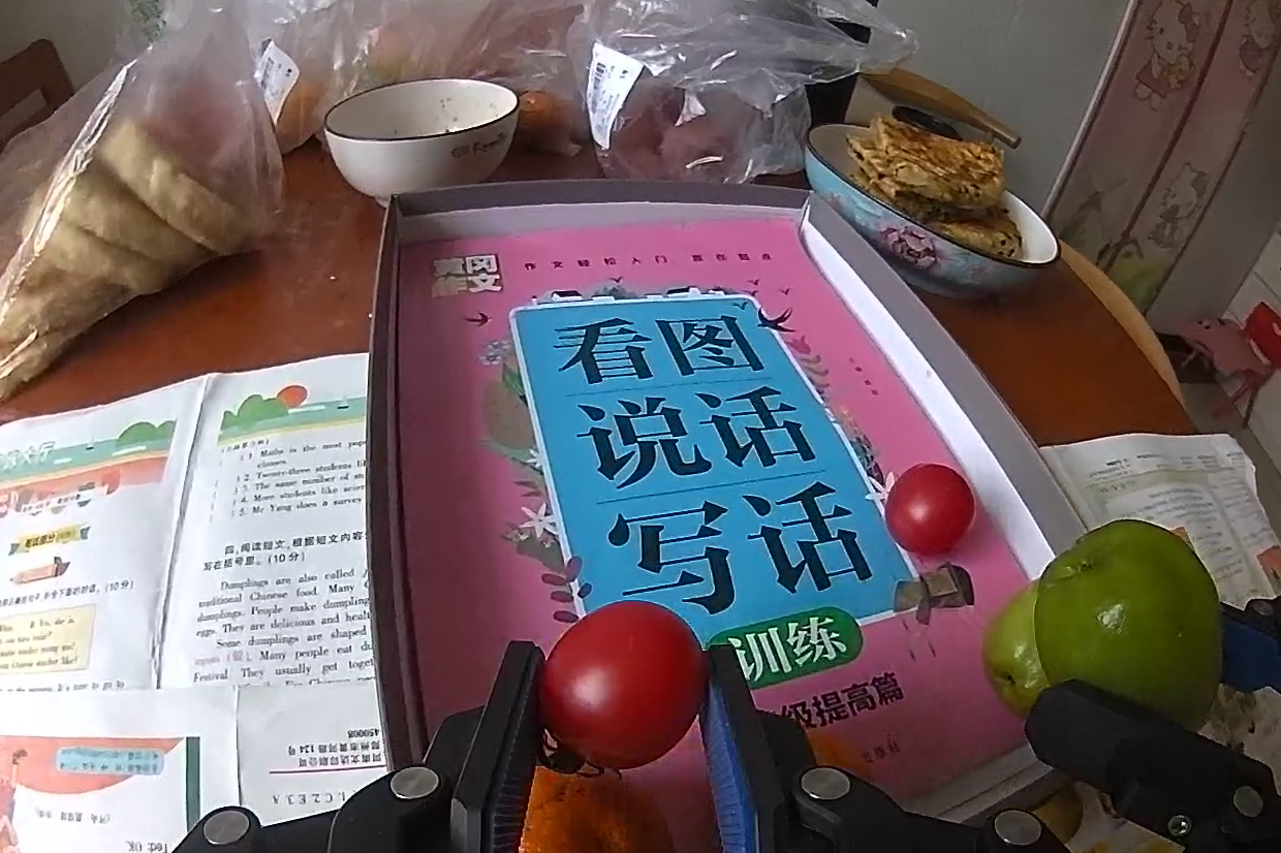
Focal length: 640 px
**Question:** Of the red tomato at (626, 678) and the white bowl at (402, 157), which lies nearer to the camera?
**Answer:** red tomato

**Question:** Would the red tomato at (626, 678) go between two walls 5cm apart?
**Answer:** Yes.

